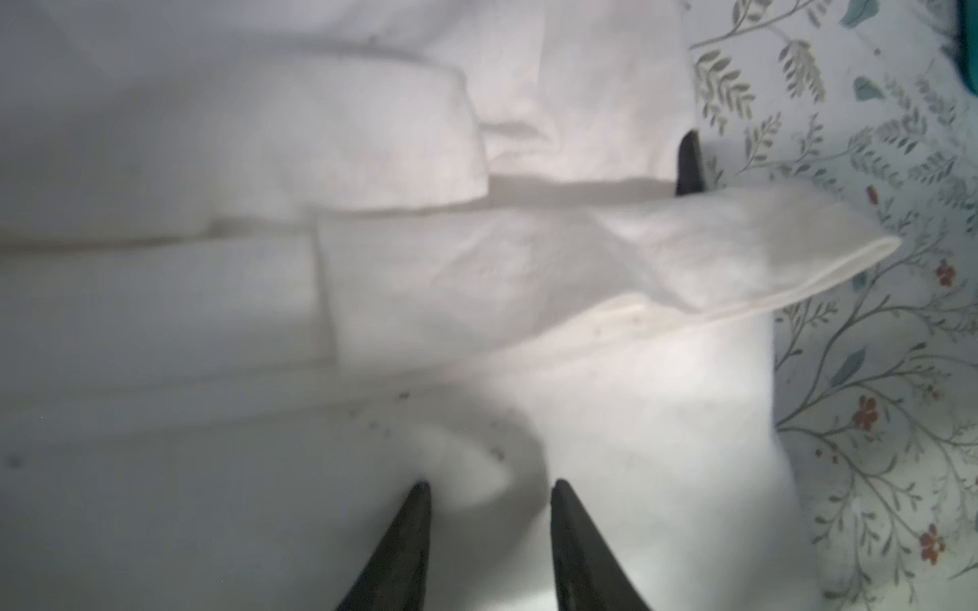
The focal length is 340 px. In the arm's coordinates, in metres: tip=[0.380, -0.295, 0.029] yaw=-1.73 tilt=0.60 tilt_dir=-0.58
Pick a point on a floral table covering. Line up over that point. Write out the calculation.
Floral table covering: at (837, 103)
Going straight down, the gripper lands at: (486, 504)
Offset right in the image ≈ 0.172 m
Offset up in the image ≈ 0.143 m
Image right, in the arm's axes = (cos(yaw), sin(yaw)) = (cos(-1.73), sin(-1.73)) = (-0.159, -0.987)
Image up, in the arm's axes = (-sin(yaw), cos(yaw)) = (0.987, -0.159)
Move = offset right × image right + offset up × image up = 0.172 × (-0.159, -0.987) + 0.143 × (0.987, -0.159) = (0.114, -0.193) m
Target = tip + move = (0.380, -0.295) + (0.114, -0.193) = (0.494, -0.488) m
Distance to move = √(0.114² + (-0.193)²) = 0.224 m
Lined up to begin with (within 0.02 m)? 0.224 ≥ 0.02, so no
